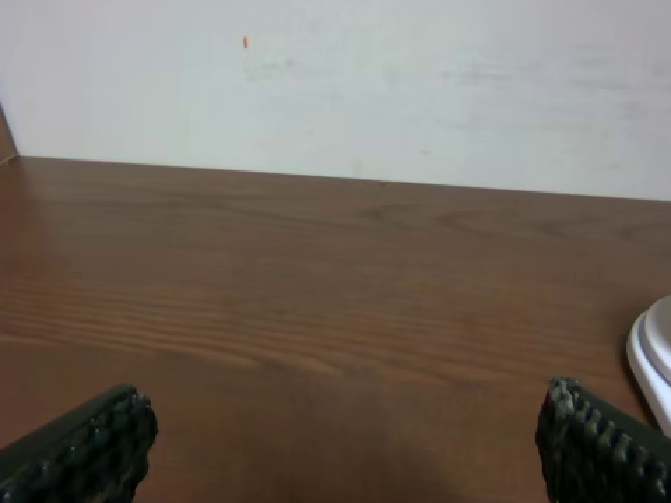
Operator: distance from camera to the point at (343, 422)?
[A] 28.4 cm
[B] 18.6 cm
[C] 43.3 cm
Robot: A
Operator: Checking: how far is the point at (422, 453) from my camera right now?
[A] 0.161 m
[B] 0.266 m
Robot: B
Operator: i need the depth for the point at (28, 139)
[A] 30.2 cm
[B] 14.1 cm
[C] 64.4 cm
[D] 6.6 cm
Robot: C
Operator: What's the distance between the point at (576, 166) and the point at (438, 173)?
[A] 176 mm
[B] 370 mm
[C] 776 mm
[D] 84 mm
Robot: A
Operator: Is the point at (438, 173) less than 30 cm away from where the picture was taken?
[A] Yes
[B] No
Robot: B
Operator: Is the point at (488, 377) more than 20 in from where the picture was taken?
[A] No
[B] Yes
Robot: A
